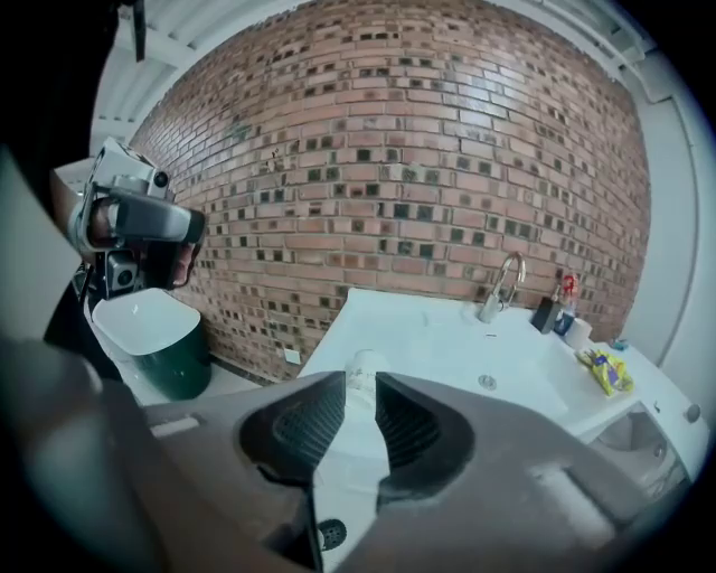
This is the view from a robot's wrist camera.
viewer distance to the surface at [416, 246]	54.6 cm.
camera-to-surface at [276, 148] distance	51.0 cm.
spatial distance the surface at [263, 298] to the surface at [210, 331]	69.9 cm.
